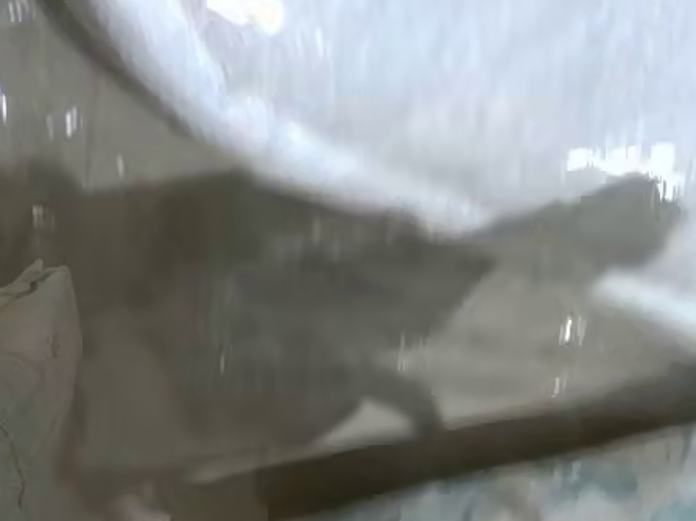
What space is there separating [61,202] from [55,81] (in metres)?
0.02

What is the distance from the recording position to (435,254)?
0.574 feet

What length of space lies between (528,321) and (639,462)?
35 millimetres

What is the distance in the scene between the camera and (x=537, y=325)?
0.18m

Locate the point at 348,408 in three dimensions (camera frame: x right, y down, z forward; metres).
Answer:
(0.000, 0.026, 0.178)

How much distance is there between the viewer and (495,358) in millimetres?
182

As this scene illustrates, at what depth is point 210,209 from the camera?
162mm

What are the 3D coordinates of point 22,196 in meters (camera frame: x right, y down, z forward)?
(-0.050, -0.009, 0.158)

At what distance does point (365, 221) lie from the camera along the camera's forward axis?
168mm

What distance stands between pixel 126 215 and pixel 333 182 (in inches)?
1.30

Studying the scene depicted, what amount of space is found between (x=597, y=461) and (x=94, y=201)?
100 mm

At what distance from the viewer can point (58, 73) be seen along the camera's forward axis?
153mm

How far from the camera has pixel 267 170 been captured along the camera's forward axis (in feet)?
0.53

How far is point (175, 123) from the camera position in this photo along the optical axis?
157 millimetres

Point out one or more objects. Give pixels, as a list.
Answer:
- wrapped slippers [474, 0]
